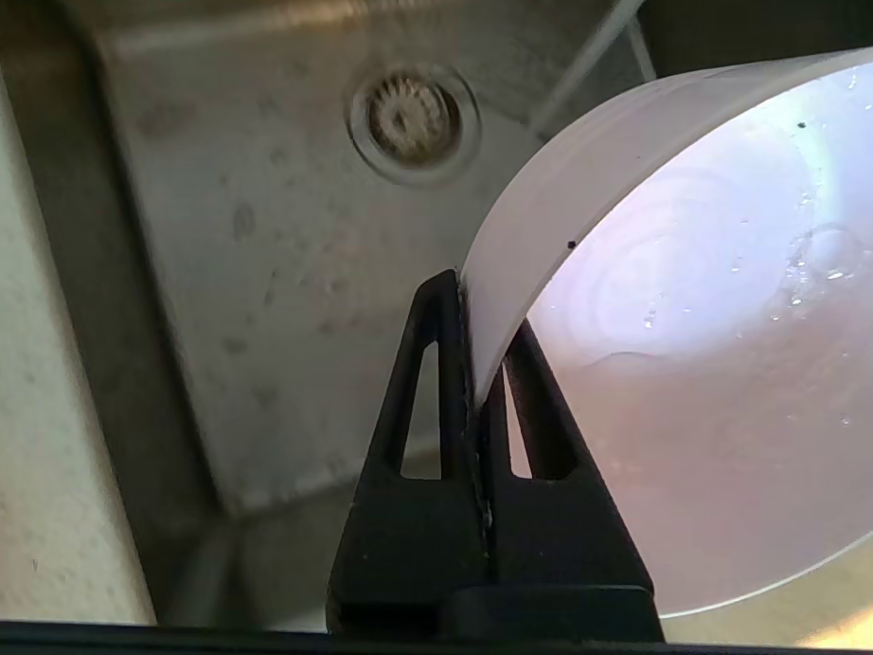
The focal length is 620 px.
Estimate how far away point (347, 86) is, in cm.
51.0
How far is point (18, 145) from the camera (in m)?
0.253
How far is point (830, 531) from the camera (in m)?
0.163
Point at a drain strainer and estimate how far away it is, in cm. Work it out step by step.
Pixel: (413, 113)
Edges: (349, 130), (478, 117)
Size in pixels = √((478 − 349)² + (130 − 117)²) = 130 px
Physical size ≈ 11.5 cm
Depth = focal length × physical size / size in pixels = 620 × 11.5 / 130 = 54.8 cm
